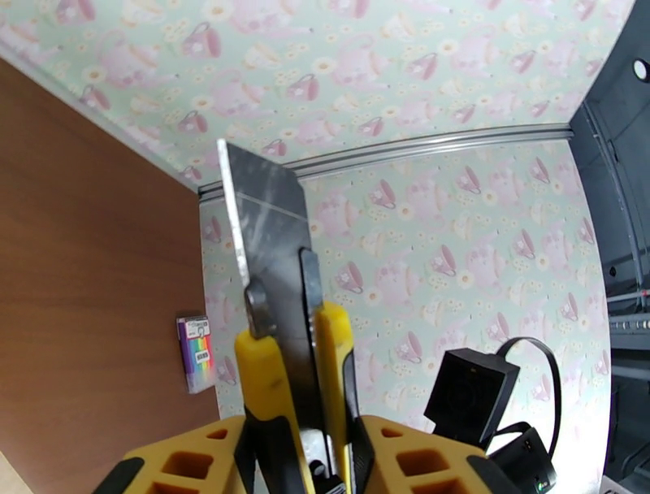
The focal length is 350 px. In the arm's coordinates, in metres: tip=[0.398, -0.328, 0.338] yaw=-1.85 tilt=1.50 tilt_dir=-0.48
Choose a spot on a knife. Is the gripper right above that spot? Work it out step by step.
Knife: at (271, 243)
Going straight down, the gripper lands at: (315, 424)
Gap right in the image: about -0.049 m
Gap up in the image: about 0.025 m
Image right, in the arm's axes = (cos(yaw), sin(yaw)) = (cos(-1.85), sin(-1.85)) = (-0.276, -0.961)
Image up, in the arm's axes = (-sin(yaw), cos(yaw)) = (0.961, -0.276)
Move = gap right * image right + gap up * image up = -0.049 * (-0.276, -0.961) + 0.025 * (0.961, -0.276) = (0.038, 0.040) m
Target = tip + move = (0.398, -0.328) + (0.038, 0.040) = (0.436, -0.288) m
Length of the move = sqrt(0.038^2 + 0.040^2) = 0.055 m
Lined up (within 0.02 m)? 0.055 >= 0.02, so no
